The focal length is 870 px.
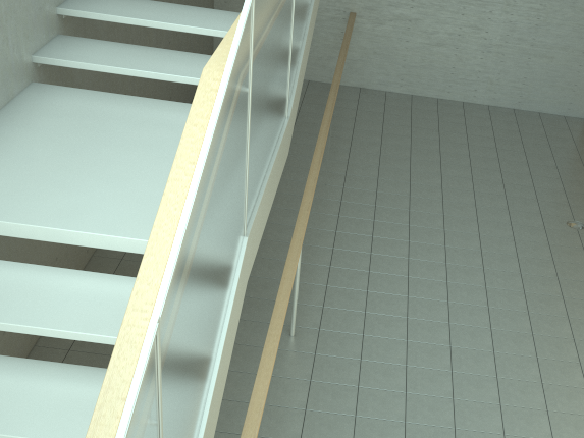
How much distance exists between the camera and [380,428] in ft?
17.4

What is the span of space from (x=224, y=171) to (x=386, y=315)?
11.8 feet

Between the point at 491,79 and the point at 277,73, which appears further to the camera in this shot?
the point at 491,79

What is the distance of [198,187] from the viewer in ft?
8.79

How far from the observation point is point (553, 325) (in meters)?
6.62

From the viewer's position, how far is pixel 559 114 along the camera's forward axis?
11224 mm

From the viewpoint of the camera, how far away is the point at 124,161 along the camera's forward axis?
15.4ft

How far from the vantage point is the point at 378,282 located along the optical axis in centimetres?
700

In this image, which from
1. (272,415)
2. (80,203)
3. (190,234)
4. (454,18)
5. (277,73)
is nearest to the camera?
(190,234)

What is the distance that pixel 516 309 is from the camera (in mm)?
6795

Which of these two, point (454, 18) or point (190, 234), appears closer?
point (190, 234)

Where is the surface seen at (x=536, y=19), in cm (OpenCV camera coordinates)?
(291, -230, 1081)

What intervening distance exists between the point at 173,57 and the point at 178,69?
0.23 meters

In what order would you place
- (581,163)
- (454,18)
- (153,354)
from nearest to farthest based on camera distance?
(153,354), (581,163), (454,18)

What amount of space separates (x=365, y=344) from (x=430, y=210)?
250 centimetres

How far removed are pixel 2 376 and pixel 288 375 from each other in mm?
2576

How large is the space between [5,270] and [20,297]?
0.81 feet

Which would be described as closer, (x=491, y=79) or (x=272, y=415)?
(x=272, y=415)

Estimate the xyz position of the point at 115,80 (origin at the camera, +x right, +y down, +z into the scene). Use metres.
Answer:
(-1.37, -1.03, 7.36)

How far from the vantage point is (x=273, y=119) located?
462cm

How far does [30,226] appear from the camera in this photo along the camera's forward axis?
3.98 meters

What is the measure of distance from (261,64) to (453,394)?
2794mm

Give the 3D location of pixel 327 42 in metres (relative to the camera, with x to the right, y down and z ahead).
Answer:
(0.46, -2.08, 11.25)
